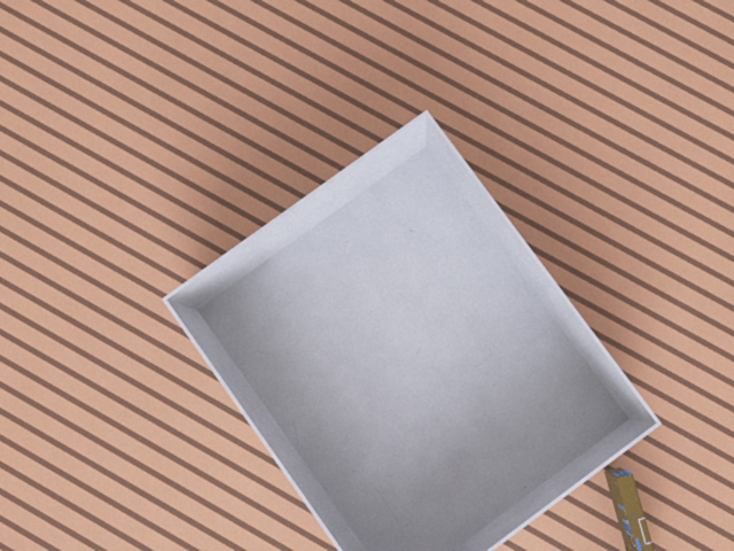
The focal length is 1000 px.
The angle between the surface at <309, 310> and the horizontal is 0°.
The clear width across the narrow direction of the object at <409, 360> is 18 cm.
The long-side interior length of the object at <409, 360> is 22 cm.
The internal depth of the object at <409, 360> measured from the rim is 8 cm.
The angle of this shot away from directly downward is 7°.
